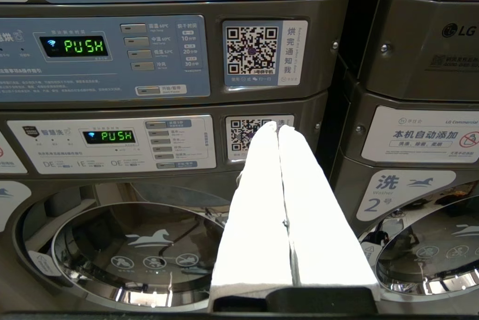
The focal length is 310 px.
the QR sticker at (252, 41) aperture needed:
6 cm.
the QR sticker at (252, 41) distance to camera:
37 cm.
